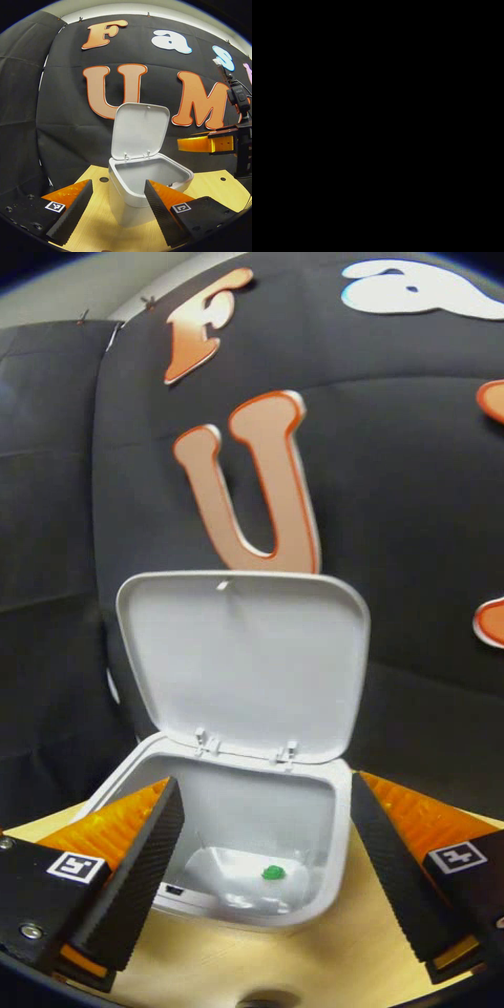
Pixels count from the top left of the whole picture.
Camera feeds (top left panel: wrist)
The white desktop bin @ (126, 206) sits 8.2 in from the camera.
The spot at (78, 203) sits 3.0 in from the camera.
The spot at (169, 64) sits 18.9 in from the camera.
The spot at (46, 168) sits 24.5 in from the camera.
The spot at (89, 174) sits 26.3 in from the camera.
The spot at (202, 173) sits 26.0 in from the camera.
